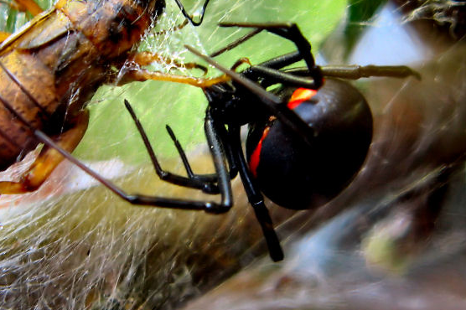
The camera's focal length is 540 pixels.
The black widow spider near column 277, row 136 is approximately 25 mm in width.
